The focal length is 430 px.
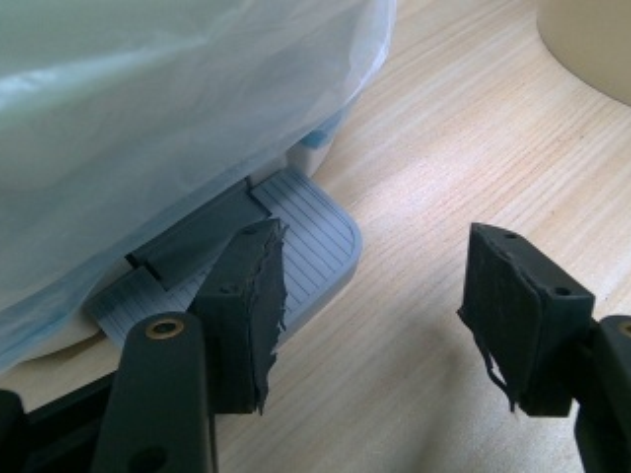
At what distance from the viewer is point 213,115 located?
81mm

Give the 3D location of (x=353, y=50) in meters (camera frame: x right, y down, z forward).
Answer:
(0.008, -0.040, 0.091)

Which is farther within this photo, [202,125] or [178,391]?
[202,125]

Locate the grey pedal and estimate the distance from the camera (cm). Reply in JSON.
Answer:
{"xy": [312, 241], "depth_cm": 12.2}

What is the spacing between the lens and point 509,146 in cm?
15.3

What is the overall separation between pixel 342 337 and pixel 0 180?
82 mm

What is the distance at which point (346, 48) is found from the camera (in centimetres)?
8.7

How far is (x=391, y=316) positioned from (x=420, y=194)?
0.151ft

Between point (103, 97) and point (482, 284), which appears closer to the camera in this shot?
point (103, 97)

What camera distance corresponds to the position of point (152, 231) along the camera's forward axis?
3.74 inches

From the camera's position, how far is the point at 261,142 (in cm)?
9.1

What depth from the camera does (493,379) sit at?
0.104 metres

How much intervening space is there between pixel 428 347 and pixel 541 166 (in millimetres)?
81

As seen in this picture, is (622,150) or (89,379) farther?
(622,150)

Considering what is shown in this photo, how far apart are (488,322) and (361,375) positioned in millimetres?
39

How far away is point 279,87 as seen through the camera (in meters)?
0.086

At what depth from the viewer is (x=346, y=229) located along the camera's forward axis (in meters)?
0.123

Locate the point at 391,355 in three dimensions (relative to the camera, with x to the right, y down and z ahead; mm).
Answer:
(20, 32, 113)
